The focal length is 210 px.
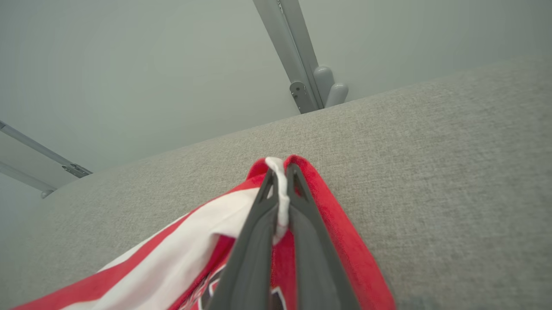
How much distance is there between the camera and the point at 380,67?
0.430 metres

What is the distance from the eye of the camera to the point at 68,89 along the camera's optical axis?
1.784 feet

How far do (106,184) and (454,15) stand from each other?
2.019ft

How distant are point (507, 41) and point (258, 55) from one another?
456 mm

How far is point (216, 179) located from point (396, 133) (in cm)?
16.0

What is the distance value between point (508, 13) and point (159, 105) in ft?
2.415

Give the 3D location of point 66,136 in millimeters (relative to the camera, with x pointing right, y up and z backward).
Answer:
(-717, 63, -699)

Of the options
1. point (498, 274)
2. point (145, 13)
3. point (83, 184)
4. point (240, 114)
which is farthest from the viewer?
point (240, 114)

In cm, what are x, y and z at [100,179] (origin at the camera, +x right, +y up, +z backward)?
(-27.8, -4.0, -32.9)

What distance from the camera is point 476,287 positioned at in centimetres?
8.6

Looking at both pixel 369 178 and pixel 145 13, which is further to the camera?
pixel 145 13

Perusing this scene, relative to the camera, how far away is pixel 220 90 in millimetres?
504

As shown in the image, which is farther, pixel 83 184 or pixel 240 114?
pixel 240 114

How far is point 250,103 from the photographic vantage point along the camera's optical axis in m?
0.523

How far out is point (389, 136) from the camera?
0.157 m

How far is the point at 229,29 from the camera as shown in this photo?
39.6 centimetres

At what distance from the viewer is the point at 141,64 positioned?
0.470 m
